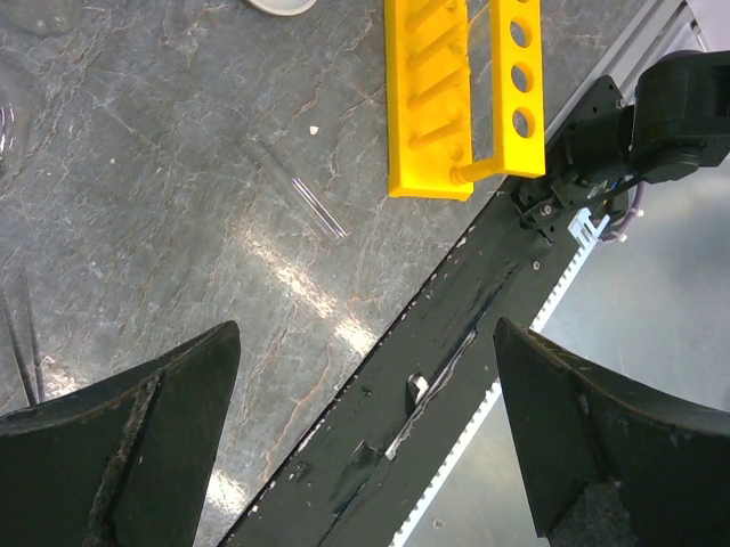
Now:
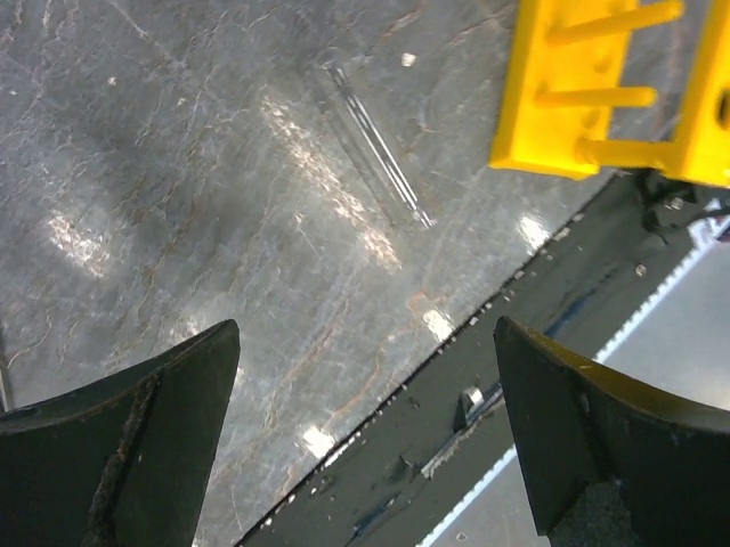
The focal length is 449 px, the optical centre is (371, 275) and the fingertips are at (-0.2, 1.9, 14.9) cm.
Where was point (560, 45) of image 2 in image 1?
[418, 107]
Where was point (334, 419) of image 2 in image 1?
[300, 408]
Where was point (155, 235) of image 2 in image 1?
[145, 262]
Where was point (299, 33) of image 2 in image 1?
[235, 121]
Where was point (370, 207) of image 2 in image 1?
[302, 232]
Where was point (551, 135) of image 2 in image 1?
[428, 167]
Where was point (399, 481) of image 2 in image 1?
[367, 465]
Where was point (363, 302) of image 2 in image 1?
[309, 305]
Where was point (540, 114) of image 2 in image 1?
[416, 153]
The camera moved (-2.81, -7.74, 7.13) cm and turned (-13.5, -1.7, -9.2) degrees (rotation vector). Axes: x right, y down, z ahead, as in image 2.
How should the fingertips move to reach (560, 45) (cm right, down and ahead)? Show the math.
Same point in image 1: (418, 107)
Lens distortion: small
Corrected for the turn = (418, 107) rotated by (13.5, 1.7, 9.2) degrees = (477, -16)
Shift in x = 477 - 560 = -83 px
Pixels from centre = 477 - 371 = 106 px
Depth = (focal length * move right - pixels from centre * move ahead) / shift = (449 * (-2.81) - 106 * 7.13) / (-83) = (-1261.69 - 755.78) / (-83) = -2017.47 / (-83) = 24.3 cm
Right of the camera ~ 10.4 cm
Down from the camera ~ -12.6 cm
Offset = (right, down, depth) - fingertips = (10.4, -12.6, 24.3) - (-0.2, 1.9, 14.9) = (10.6, -14.5, 9.4) cm
Would the fingertips close on that exact spot? no
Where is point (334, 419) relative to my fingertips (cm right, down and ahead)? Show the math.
Same point in image 1: (300, 408)
Lens distortion: small
Corrected for the turn = (300, 408) rotated by (13.5, 1.7, 9.2) degrees = (305, 287)
Shift in y = 287 - 419 = -132 px
Pixels from centre = 287 - 275 = 12 px
Depth = (focal length * move down - pixels from centre * move ahead) / shift = (449 * (-7.74) - 12 * 7.13) / (-132) = (-3475.26 - 85.56) / (-132) = -3560.82 / (-132) = 27.0 cm
Right of the camera = (x - centre x) * depth / focal length = (334 - 371) * 27.0 / 449 = -2.2 cm
Down from the camera = (y - centre y) * depth / focal length = (419 - 275) * 27.0 / 449 = 8.7 cm
Offset = (right, down, depth) - fingertips = (-2.2, 8.7, 27.0) - (-0.2, 1.9, 14.9) = (-2.0, 6.8, 12.1) cm
Would the fingertips close on that exact spot? no
